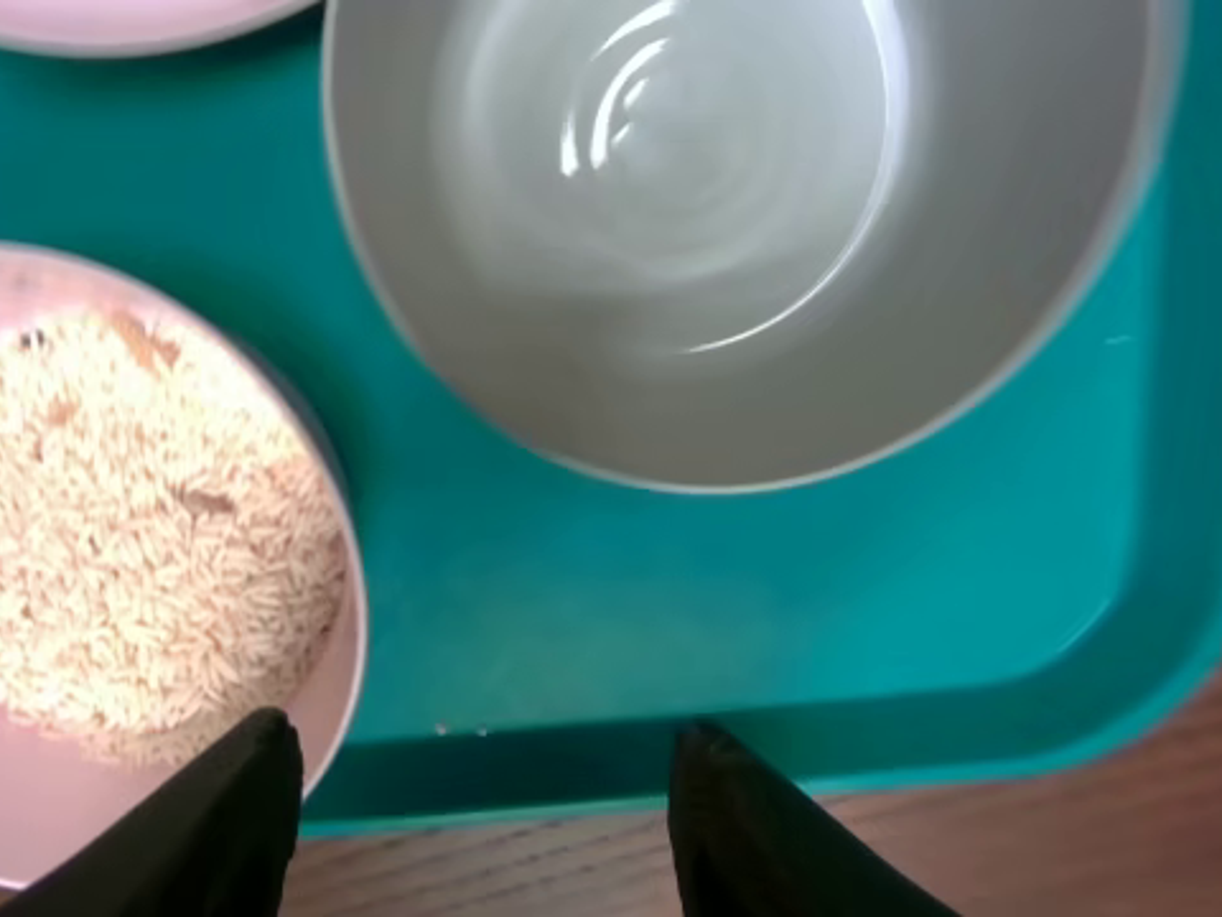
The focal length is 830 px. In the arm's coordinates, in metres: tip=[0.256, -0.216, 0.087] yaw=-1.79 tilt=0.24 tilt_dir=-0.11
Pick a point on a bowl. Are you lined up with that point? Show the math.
Bowl: at (737, 217)
Spot straight below the gripper: (495, 520)
Gap right in the picture: about 0.048 m
Gap up in the picture: about 0.066 m
Picture right, in the arm's axes = (cos(yaw), sin(yaw)) = (cos(-1.79), sin(-1.79)) = (-0.217, -0.976)
Picture up, in the arm's axes = (-sin(yaw), cos(yaw)) = (0.976, -0.217)
Move = gap right * picture right + gap up * picture up = 0.048 * (-0.217, -0.976) + 0.066 * (0.976, -0.217) = (0.054, -0.061) m
New position = tip + move = (0.256, -0.216) + (0.054, -0.061) = (0.310, -0.277) m
Distance to move = sqrt(0.054^2 + (-0.061)^2) = 0.081 m
Lined up (within 0.02 m)? 0.081 >= 0.02, so no
